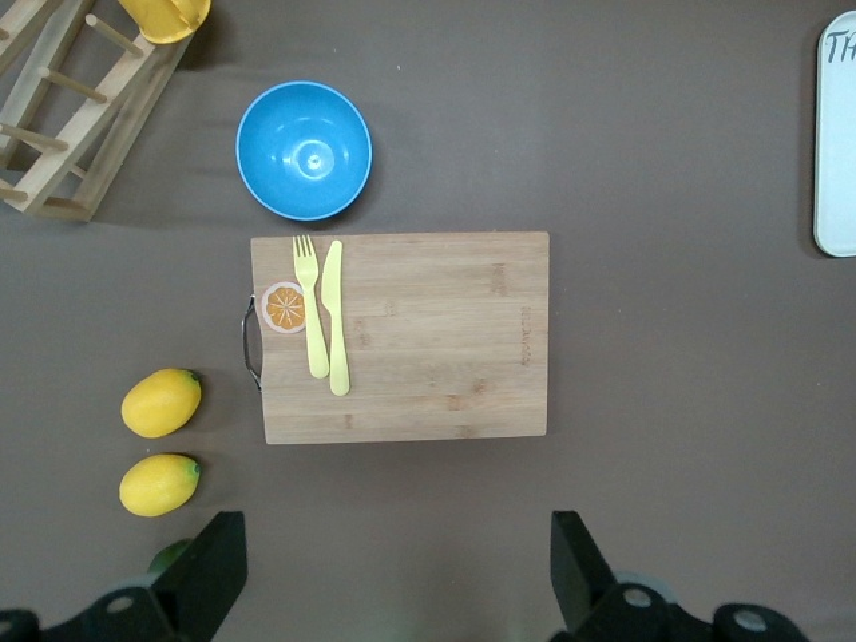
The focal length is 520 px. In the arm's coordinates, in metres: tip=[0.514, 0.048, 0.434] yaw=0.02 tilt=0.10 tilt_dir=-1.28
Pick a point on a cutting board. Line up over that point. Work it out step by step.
Cutting board: at (403, 336)
Spot straight below the gripper: (413, 313)
Gap right in the image: about -0.012 m
Gap up in the image: about -0.026 m
Image right, in the arm's axes = (cos(yaw), sin(yaw)) = (cos(0.02), sin(0.02)) = (1.000, 0.020)
Image up, in the arm's axes = (-sin(yaw), cos(yaw)) = (-0.020, 1.000)
Move = gap right * image right + gap up * image up = -0.012 * (1.000, 0.020) + (-0.026) * (-0.020, 1.000) = (-0.011, -0.026) m
New position = tip + move = (0.514, 0.048) + (-0.011, -0.026) = (0.503, 0.022) m
Distance to move = sqrt((-0.011)^2 + (-0.026)^2) = 0.028 m
Already lined up (within 0.02 m)? 0.028 >= 0.02, so no
